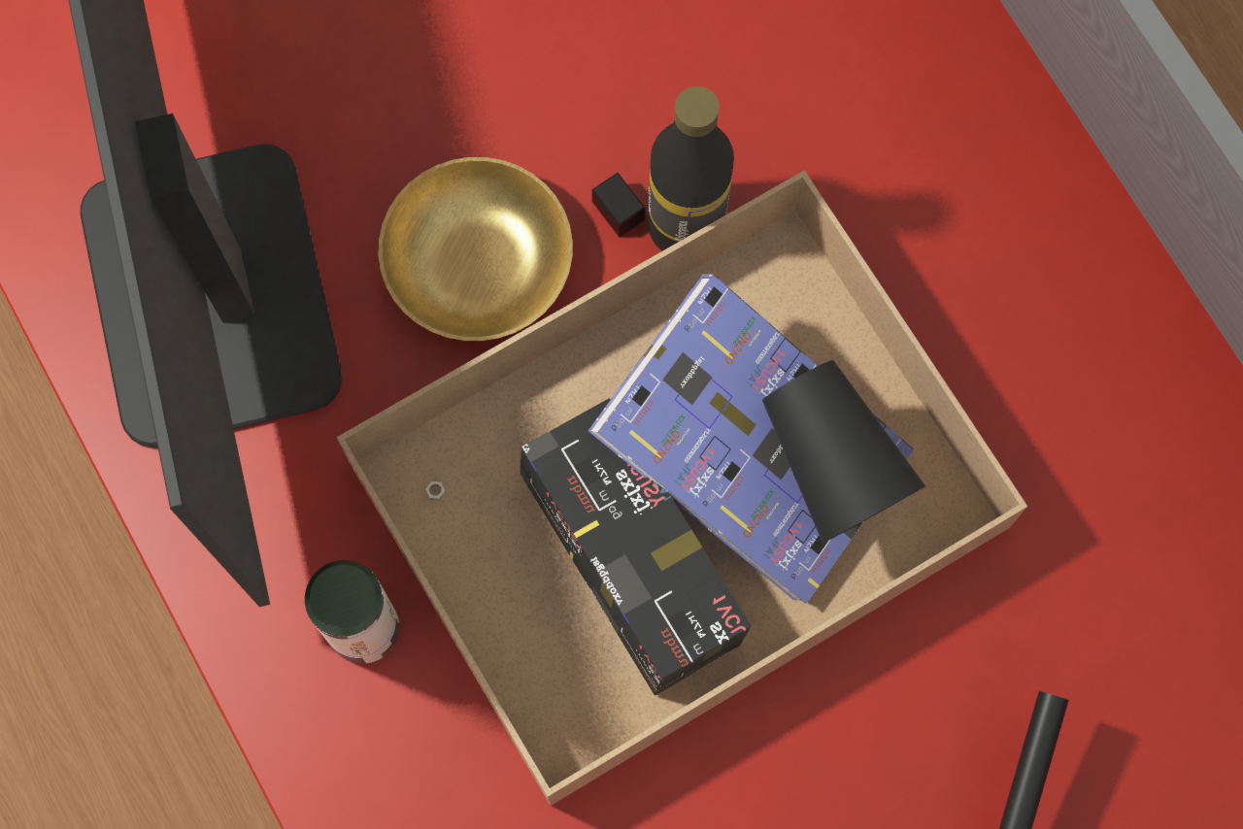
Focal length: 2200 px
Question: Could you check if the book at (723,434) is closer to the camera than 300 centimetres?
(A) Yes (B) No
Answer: A

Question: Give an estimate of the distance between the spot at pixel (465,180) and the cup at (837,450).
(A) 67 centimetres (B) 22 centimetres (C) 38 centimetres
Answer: C

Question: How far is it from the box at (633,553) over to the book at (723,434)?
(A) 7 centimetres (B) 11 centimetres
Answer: B

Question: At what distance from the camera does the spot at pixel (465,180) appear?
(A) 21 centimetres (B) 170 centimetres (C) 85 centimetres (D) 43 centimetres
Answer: B

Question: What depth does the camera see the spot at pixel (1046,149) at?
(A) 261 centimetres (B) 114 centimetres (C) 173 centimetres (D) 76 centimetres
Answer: C

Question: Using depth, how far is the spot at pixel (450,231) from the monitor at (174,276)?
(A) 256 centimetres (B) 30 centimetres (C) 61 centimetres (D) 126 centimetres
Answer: B

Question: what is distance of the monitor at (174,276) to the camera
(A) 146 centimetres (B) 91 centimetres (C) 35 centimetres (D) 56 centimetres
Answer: A

